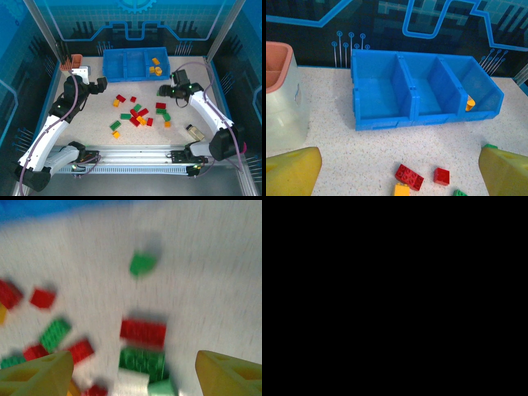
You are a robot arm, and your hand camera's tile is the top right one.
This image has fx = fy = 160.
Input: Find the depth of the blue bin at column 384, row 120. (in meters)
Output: 0.407m
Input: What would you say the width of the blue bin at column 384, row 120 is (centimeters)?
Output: 14.7cm
